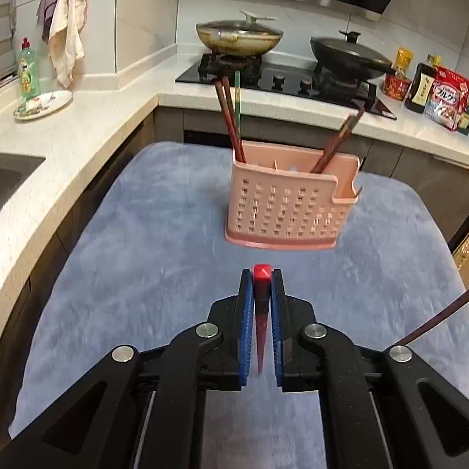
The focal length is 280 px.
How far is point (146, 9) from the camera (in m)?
0.718
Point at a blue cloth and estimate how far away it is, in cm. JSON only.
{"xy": [145, 273], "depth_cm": 35.5}
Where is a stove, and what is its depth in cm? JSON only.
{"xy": [331, 91], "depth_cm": 91.8}
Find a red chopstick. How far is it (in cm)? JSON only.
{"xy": [224, 111], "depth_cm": 33.0}
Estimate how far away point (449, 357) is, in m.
0.309
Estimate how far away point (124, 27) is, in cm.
63.2
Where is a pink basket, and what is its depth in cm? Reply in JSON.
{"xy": [279, 206], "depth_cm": 37.8}
